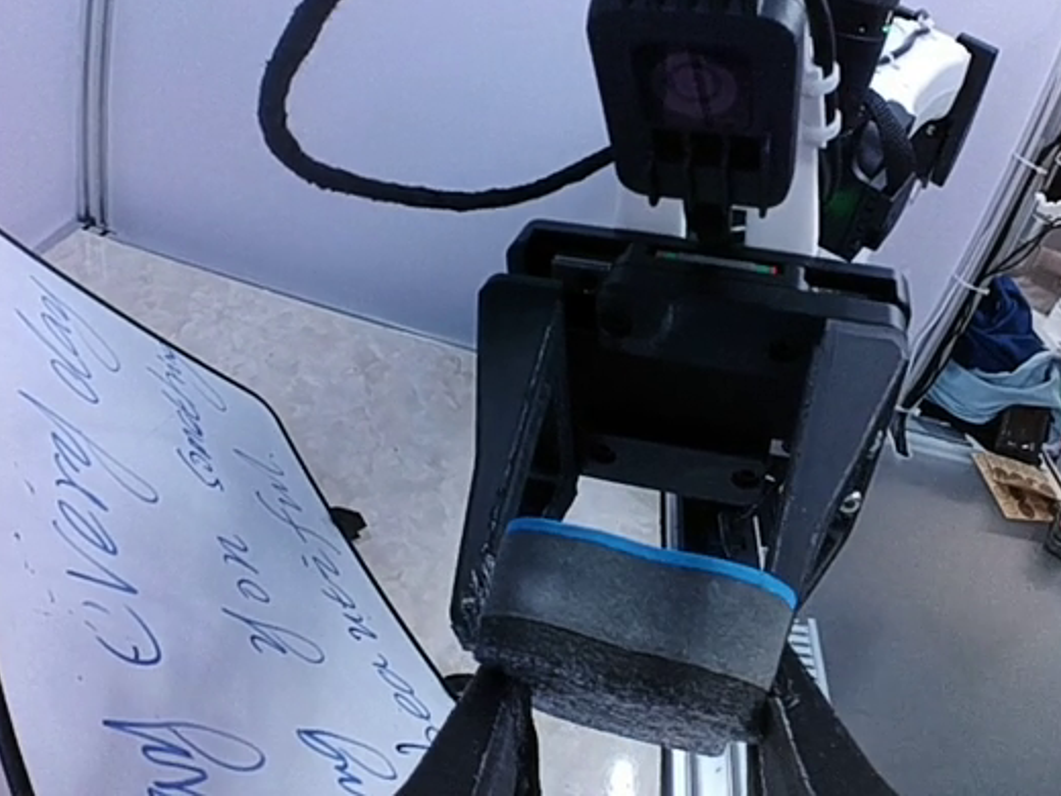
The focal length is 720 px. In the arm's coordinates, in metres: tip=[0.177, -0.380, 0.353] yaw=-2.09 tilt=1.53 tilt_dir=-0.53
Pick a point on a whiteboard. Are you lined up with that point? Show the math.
Whiteboard: pixel (188, 627)
Spot straight below the gripper: (637, 664)
Gap right in the picture: about -0.132 m
Gap up in the picture: about 0.086 m
Picture right, in the arm's axes = (cos(yaw), sin(yaw)) = (cos(-2.09), sin(-2.09)) = (-0.496, -0.868)
Picture up, in the arm's axes = (-sin(yaw), cos(yaw)) = (0.868, -0.496)
Move = gap right * picture right + gap up * picture up = -0.132 * (-0.496, -0.868) + 0.086 * (0.868, -0.496) = (0.140, 0.072) m
Goal = tip + move = (0.177, -0.380) + (0.140, 0.072) = (0.317, -0.308) m
Distance to move = sqrt(0.140^2 + 0.072^2) = 0.157 m
Lined up (within 0.02 m)? 0.157 >= 0.02, so no
